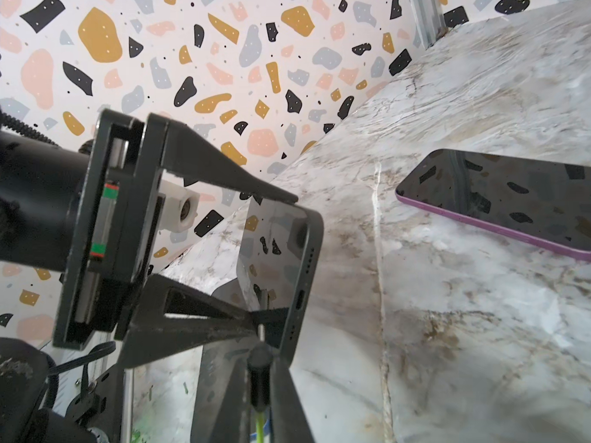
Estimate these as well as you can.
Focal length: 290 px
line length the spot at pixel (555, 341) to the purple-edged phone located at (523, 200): 96 mm
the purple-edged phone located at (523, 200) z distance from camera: 231 mm
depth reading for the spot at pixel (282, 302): 145 mm
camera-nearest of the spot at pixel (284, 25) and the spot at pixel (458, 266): the spot at pixel (458, 266)
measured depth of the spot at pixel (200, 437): 214 mm
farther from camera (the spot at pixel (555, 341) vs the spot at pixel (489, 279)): the spot at pixel (489, 279)
